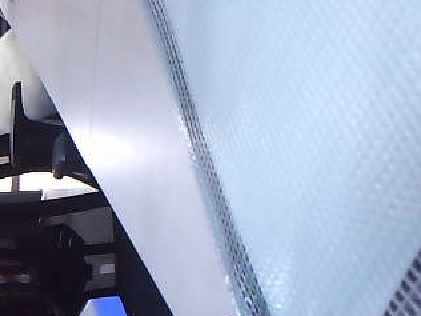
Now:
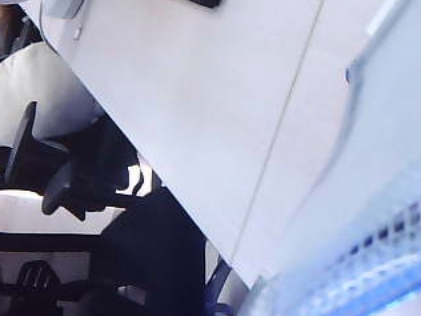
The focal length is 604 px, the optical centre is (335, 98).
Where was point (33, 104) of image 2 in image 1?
[18, 84]
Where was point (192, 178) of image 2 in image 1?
[68, 90]
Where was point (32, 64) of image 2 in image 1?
[13, 48]
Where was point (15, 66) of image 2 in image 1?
out of view
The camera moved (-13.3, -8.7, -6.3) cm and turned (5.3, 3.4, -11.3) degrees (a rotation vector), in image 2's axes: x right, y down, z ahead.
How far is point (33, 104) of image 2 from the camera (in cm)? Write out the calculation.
Match in image 1: (18, 84)
Lens distortion: small
Without the rotation = (18, 84) rotated by (-5.3, -3.4, 11.3) degrees = (-24, 73)
Disparity in x = -24 - 33 = -57 px
Pixels from centre = -24 - 335 = -359 px
Depth = (focal length * move right - pixels from centre * move ahead) / disparity = (604 * (-13.3) - (-359) * (-6.3)) / (-57) = (-8033.2 - 2261.7) / (-57) = -10294.9 / (-57) = 180.6 cm
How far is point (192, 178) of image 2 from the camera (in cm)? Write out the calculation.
Match in image 1: (68, 90)
Lens distortion: small
Without the rotation = (68, 90) rotated by (-5.3, -3.4, 11.3) degrees = (26, 89)
Disparity in x = 26 - 192 = -166 px
Pixels from centre = 26 - 335 = -309 px
Depth = (focal length * move right - pixels from centre * move ahead) / disparity = (604 * (-13.3) - (-309) * (-6.3)) / (-166) = (-8033.2 - 1946.7) / (-166) = -9979.9 / (-166) = 60.1 cm
